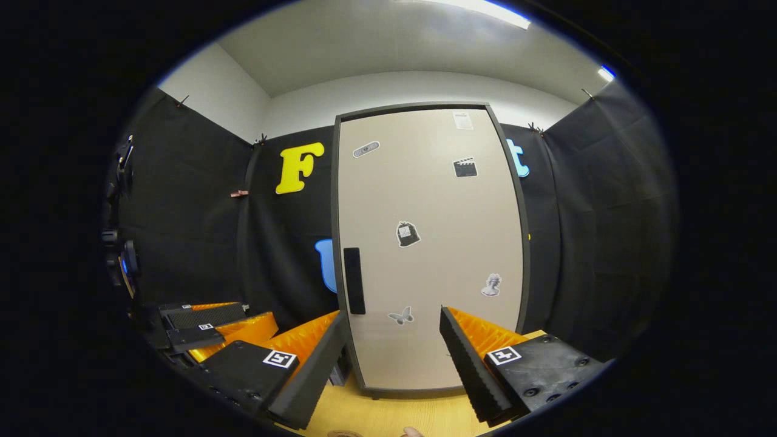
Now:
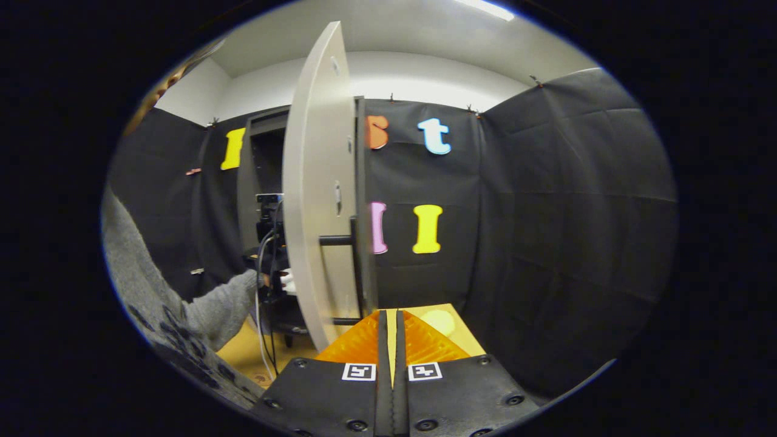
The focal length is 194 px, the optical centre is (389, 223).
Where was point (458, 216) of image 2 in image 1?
[541, 241]
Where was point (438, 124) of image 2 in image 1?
[513, 144]
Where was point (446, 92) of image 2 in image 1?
[507, 113]
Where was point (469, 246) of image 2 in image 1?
[554, 270]
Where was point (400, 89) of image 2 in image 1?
hidden
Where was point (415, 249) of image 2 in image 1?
hidden
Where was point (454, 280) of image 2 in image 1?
[540, 306]
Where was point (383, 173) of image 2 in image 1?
hidden
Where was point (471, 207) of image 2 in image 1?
[554, 229]
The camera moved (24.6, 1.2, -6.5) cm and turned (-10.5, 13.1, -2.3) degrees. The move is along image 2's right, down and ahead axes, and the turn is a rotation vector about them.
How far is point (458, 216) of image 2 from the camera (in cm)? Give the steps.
Match in image 1: (541, 241)
Lens distortion: too large to triangulate
Depth ≈ 106.1 cm
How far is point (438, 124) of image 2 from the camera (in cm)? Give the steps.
Match in image 1: (513, 144)
Lens distortion: too large to triangulate
Depth ≈ 98.5 cm
